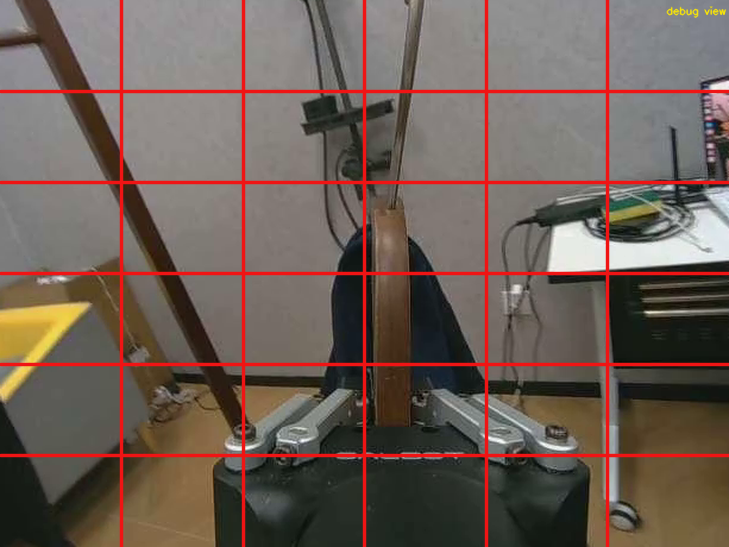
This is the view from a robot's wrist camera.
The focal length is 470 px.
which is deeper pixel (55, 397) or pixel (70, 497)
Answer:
pixel (70, 497)
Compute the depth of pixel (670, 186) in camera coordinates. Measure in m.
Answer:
1.17
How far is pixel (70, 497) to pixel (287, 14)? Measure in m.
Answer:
2.05
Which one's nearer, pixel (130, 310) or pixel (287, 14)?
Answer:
pixel (287, 14)
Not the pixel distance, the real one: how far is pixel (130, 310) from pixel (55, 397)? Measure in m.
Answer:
0.80
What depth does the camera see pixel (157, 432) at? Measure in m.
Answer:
2.19
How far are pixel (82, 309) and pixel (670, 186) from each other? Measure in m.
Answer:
1.98
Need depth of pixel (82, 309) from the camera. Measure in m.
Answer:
1.77
